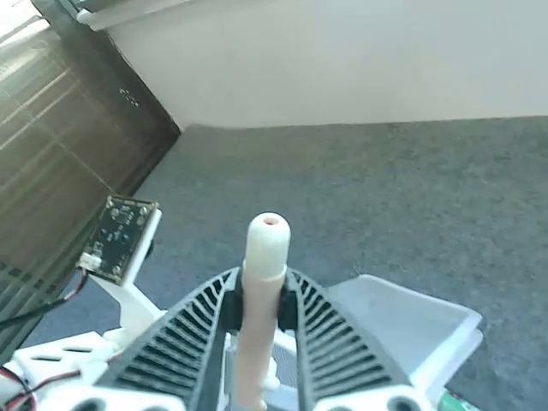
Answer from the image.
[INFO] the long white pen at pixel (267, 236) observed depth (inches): 4.6
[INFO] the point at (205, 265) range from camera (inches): 21.6
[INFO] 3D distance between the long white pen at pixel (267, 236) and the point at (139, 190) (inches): 27.9
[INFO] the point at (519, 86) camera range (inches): 17.7
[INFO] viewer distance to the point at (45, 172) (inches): 27.4
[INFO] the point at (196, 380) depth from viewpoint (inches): 3.3
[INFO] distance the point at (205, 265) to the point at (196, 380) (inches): 18.8
